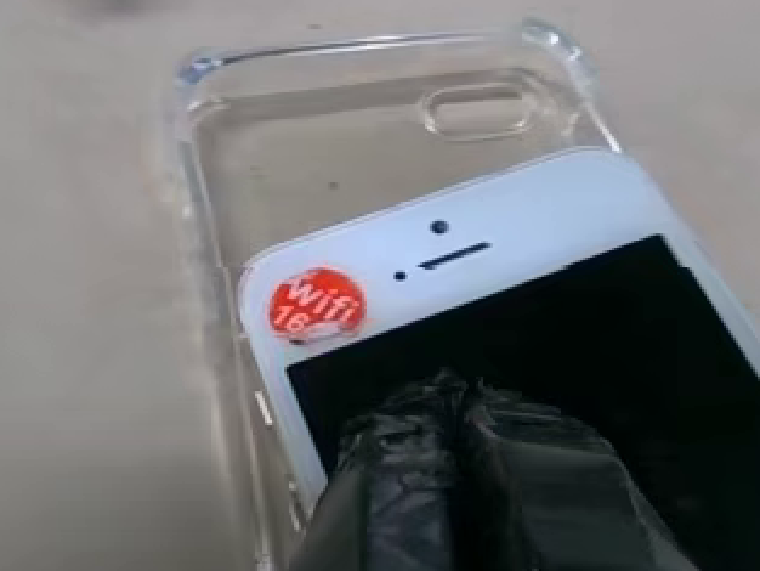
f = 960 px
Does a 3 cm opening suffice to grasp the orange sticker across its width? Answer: Yes
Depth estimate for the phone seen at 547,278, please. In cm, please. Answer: It's 12.0 cm away.
